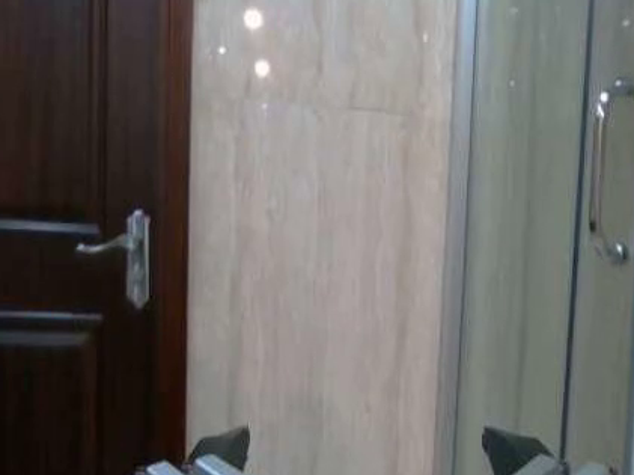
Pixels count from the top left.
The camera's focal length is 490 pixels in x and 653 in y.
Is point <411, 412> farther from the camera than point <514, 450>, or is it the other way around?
point <411, 412>
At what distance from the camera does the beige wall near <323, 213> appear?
roughly 96.2 centimetres
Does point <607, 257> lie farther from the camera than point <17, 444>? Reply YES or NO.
NO
